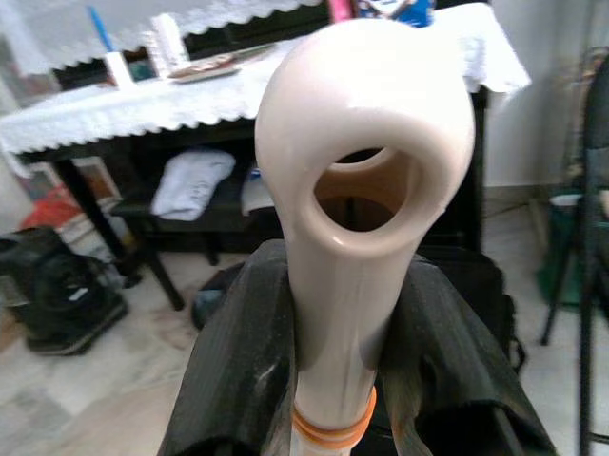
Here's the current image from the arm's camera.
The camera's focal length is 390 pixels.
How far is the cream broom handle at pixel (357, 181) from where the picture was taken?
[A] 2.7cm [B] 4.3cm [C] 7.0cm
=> [C] 7.0cm
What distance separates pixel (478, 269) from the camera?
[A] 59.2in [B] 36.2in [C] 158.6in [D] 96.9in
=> [B] 36.2in
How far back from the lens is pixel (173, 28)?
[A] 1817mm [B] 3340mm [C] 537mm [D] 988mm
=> [D] 988mm
